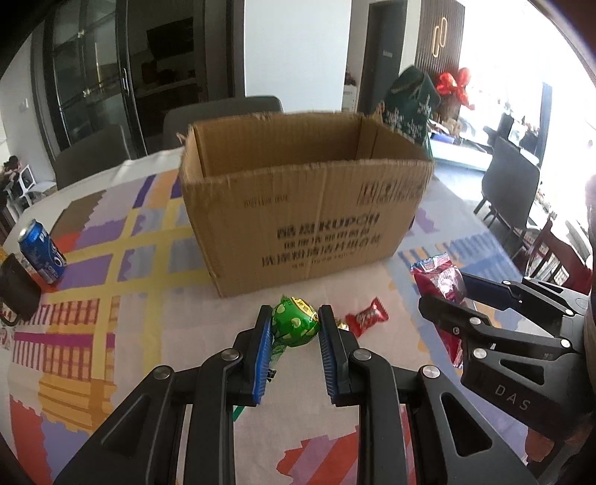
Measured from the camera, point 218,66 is 0.994 meters away.
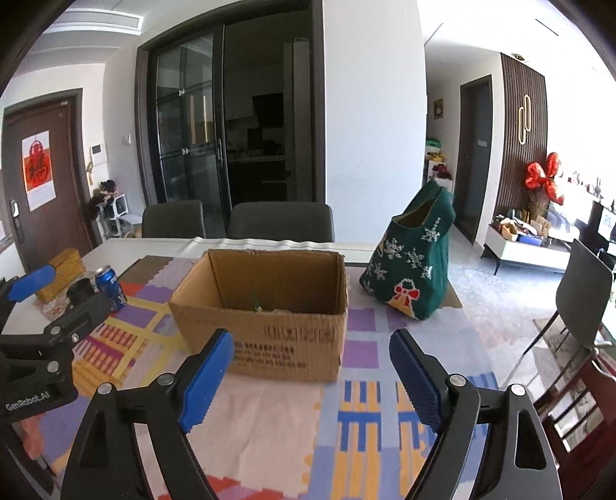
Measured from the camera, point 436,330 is 0.405 meters away.
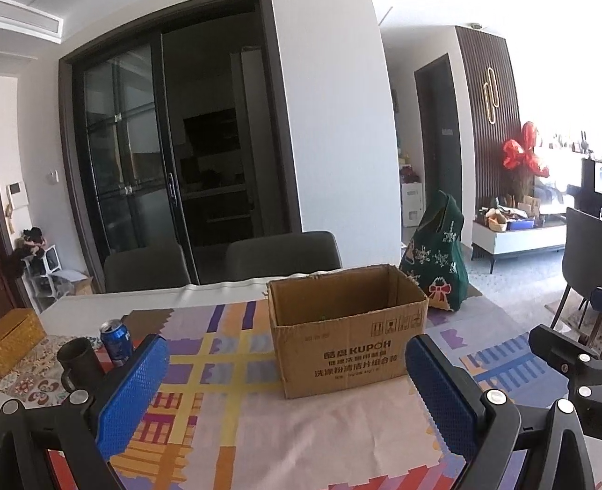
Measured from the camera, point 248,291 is 0.814 meters away.
